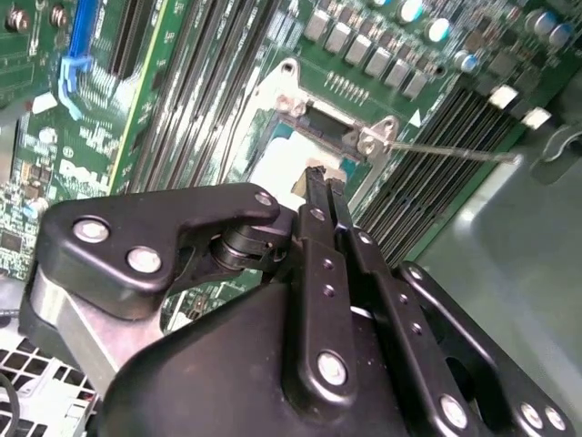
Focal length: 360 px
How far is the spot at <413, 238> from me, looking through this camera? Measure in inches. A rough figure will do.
It's roughly 8 inches from the lens.
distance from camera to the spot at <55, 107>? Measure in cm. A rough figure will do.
Around 17 centimeters.
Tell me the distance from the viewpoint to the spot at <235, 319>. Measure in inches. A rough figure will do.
It's roughly 3 inches from the lens.
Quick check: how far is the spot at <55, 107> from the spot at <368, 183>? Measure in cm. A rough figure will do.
Straight line: 16 centimeters.
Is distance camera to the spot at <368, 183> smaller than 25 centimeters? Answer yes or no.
yes
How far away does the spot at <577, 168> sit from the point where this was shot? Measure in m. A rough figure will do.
About 0.15 meters.
